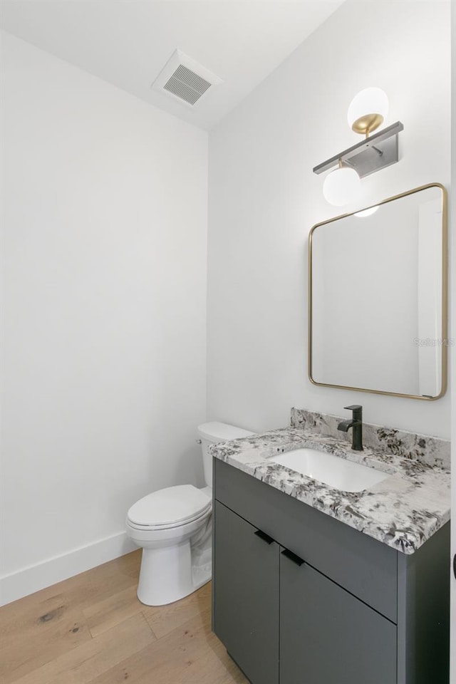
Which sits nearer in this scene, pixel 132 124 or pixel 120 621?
pixel 120 621

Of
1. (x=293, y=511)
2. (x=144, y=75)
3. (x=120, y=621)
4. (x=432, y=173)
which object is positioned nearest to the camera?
(x=293, y=511)

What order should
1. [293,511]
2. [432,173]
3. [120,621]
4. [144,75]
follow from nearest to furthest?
[293,511], [432,173], [120,621], [144,75]

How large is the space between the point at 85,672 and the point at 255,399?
1386mm

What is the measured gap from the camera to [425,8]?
1.24m

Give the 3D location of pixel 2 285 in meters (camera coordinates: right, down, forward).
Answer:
(-1.13, -0.28, 1.68)

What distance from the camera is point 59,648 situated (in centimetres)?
142

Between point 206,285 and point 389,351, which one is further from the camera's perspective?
point 206,285

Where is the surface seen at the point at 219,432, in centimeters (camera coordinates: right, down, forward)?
(-5, 54, 203)

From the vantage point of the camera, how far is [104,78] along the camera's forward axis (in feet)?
6.52

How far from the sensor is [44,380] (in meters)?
1.80

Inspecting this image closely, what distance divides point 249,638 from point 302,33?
2663 millimetres

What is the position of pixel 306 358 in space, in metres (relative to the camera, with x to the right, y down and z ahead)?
(0.40, 0.09, 1.71)

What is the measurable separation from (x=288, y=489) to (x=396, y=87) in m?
1.55

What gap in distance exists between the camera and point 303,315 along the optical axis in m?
1.73

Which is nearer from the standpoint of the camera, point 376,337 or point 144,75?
point 376,337

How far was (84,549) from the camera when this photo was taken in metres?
1.91

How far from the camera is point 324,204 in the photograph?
1620 mm

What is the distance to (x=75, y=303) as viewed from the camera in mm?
1900

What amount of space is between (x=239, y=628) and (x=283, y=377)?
1.08 metres

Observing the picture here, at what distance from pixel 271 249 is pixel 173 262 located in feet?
2.39

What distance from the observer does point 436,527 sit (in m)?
0.80

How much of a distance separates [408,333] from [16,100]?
2181 millimetres
